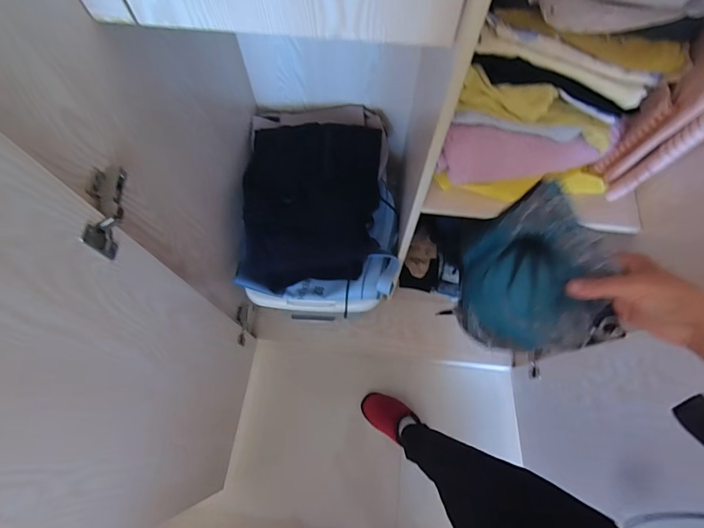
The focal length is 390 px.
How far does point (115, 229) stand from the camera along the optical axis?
467 millimetres

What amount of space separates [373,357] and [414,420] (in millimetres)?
210

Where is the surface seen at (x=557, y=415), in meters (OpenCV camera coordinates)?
(0.459, 0.341, 0.870)

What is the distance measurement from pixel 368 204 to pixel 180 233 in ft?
1.312

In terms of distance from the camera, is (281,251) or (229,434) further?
(229,434)

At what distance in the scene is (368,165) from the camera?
0.858 m

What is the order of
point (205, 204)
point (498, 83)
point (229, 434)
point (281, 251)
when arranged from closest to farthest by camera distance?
point (498, 83) → point (205, 204) → point (281, 251) → point (229, 434)

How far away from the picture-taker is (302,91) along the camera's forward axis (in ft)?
3.025

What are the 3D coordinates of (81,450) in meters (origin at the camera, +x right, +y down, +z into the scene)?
(-0.323, 0.223, 0.464)

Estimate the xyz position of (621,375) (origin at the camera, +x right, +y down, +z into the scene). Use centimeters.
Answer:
(45.6, 18.8, 65.8)

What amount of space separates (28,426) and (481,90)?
2.196 ft

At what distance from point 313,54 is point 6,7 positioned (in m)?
0.605

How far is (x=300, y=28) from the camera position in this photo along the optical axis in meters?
0.408

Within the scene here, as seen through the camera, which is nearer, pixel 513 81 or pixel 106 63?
pixel 106 63

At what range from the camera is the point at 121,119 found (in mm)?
487

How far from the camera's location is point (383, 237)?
0.922 meters

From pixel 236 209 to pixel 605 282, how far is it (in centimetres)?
74.9

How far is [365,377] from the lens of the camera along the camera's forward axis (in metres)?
1.183

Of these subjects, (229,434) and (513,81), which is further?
(229,434)

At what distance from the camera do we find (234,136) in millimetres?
861

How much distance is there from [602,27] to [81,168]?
2.131 ft

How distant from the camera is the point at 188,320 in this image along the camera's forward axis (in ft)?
2.242

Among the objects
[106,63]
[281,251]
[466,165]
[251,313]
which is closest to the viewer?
[106,63]
